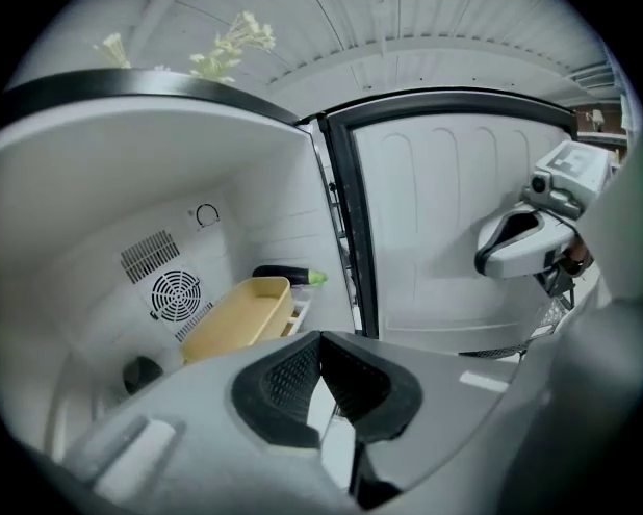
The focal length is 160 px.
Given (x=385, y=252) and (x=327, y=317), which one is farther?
(x=327, y=317)

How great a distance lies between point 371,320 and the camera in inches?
12.24

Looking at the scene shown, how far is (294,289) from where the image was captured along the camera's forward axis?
285 millimetres

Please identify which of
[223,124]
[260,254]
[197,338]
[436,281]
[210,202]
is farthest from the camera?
[260,254]

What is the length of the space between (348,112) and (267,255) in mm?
286

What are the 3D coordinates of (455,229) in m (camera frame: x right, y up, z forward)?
(0.182, 0.038, 0.174)

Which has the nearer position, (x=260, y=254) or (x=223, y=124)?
(x=223, y=124)

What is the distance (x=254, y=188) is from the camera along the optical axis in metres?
0.25

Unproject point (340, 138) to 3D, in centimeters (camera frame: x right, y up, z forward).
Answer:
(2.5, 15.2, 17.1)

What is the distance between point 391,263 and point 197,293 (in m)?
0.33

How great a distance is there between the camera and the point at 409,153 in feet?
0.51

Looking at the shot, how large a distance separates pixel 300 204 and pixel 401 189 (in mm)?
151

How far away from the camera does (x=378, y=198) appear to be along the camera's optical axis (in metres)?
0.20

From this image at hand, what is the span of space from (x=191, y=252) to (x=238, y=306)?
124mm

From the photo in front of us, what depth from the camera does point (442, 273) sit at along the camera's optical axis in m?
0.21

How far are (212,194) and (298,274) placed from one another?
0.752 feet

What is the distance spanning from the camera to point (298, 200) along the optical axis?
23.9 cm

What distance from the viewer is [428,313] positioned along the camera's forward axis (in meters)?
0.25

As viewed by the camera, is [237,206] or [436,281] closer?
[436,281]

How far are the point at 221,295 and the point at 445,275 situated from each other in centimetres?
39.7

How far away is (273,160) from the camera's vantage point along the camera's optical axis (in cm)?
21.4

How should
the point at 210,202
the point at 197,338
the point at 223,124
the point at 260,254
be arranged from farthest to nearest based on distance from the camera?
the point at 260,254 → the point at 210,202 → the point at 197,338 → the point at 223,124

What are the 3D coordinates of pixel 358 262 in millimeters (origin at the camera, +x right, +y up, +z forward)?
(61, -9, 255)
